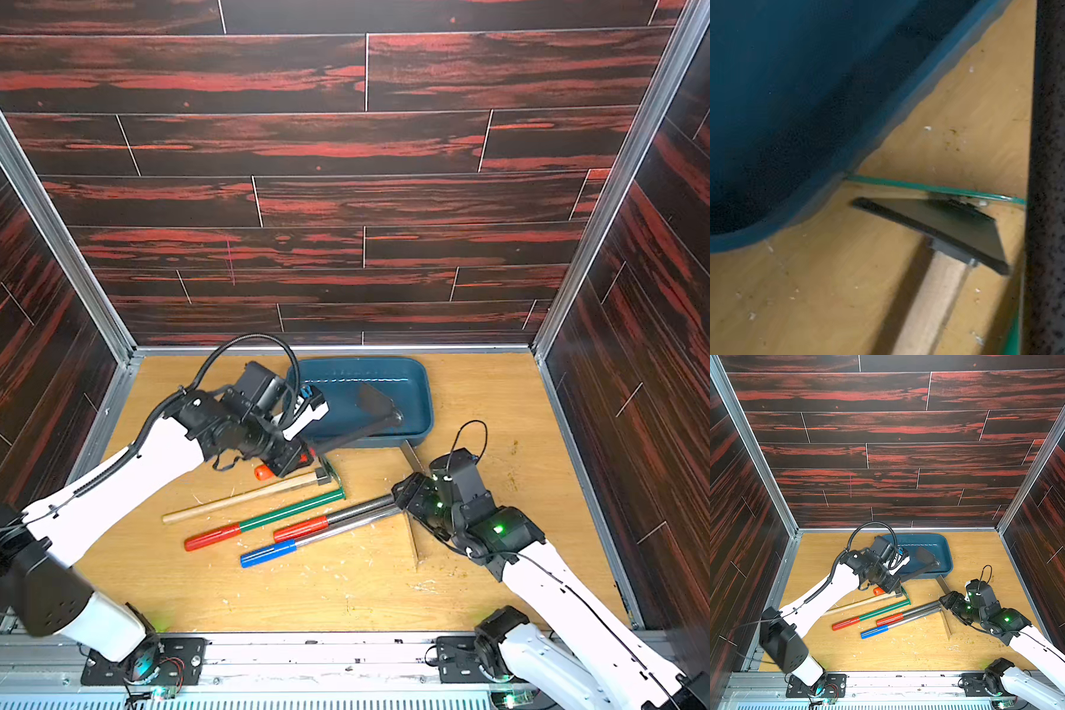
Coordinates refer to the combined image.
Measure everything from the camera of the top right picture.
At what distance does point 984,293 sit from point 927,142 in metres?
0.10

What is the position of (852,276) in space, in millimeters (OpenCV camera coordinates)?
(-18, 59, 303)

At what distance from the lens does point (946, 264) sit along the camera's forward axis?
0.27m

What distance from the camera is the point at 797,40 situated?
0.33 metres

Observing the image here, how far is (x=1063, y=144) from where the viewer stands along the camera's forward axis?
0.329ft

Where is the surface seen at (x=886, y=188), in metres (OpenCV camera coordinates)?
(0.002, 0.007, 0.304)

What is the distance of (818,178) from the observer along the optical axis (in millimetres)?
241

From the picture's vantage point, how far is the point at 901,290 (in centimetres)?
29.6

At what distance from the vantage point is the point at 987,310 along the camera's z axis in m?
0.28

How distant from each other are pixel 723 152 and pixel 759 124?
0.03 metres

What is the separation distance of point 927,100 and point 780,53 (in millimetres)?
92

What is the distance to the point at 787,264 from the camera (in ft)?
1.03

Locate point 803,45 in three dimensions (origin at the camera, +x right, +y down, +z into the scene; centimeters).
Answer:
(-4.6, -7.6, 32.5)

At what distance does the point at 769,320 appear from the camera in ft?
1.02

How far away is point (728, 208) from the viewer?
1.041ft
